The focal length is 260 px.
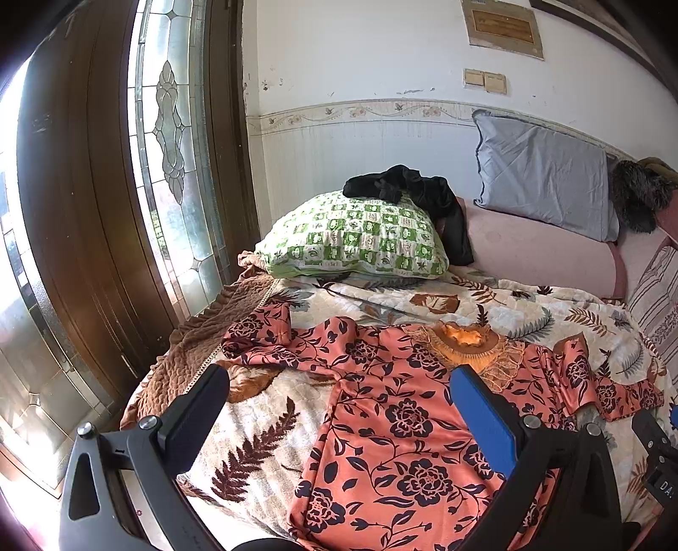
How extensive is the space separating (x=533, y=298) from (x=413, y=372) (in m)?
0.513

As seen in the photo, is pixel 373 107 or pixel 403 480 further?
pixel 373 107

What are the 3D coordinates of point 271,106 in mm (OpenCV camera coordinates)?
(-318, -881, 981)

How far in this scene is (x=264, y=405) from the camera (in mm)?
390

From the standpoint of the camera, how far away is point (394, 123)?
33.63 inches

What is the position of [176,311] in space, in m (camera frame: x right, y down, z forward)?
(-0.634, 0.077, 0.881)

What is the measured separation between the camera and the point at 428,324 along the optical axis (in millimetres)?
568

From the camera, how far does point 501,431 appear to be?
64 millimetres

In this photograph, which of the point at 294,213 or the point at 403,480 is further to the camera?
the point at 294,213

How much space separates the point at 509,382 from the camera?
39.3 cm

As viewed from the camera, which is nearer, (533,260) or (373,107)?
(533,260)

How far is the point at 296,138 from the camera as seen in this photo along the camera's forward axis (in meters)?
1.031

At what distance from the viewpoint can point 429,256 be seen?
25.12 inches

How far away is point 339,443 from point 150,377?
403mm

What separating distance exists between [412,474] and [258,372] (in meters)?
0.318

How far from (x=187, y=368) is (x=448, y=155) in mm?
1070

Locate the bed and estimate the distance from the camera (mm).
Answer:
(530,305), 589 mm

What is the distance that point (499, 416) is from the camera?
70 millimetres
